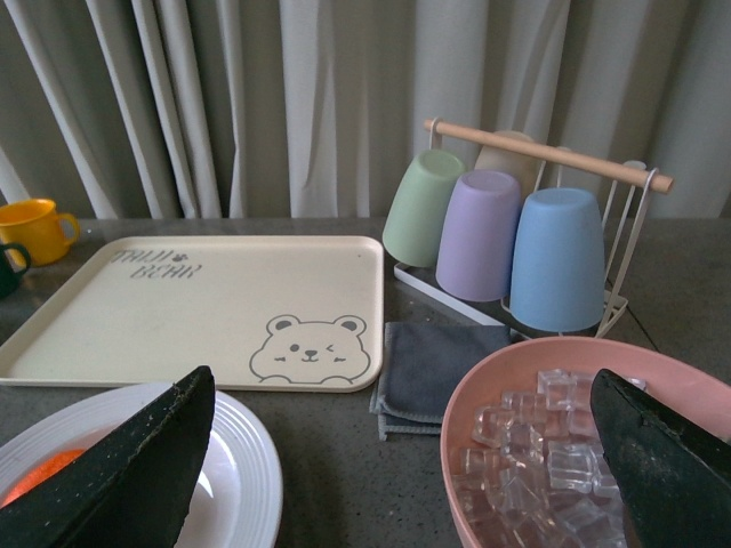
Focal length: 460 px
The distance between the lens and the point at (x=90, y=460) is 7.0 centimeters.
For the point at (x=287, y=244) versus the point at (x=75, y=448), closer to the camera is the point at (x=75, y=448).
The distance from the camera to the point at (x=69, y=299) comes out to 52.4 centimeters.
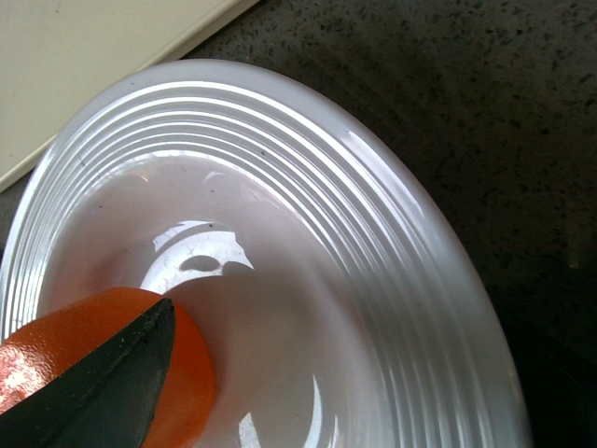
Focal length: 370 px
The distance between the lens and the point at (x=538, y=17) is 8.9 centimeters.
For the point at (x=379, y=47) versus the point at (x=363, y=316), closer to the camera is the point at (x=363, y=316).
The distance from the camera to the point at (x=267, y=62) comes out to 12.8 centimeters.
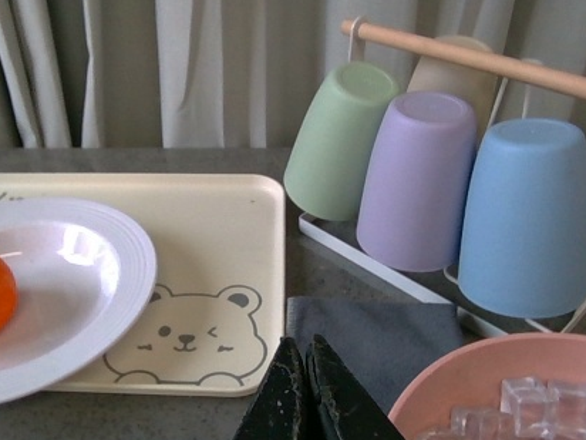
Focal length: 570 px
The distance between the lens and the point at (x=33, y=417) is 34.3 centimeters.
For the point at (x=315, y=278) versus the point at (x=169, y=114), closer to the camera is the point at (x=315, y=278).
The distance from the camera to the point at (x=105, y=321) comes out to 36.9 centimeters.
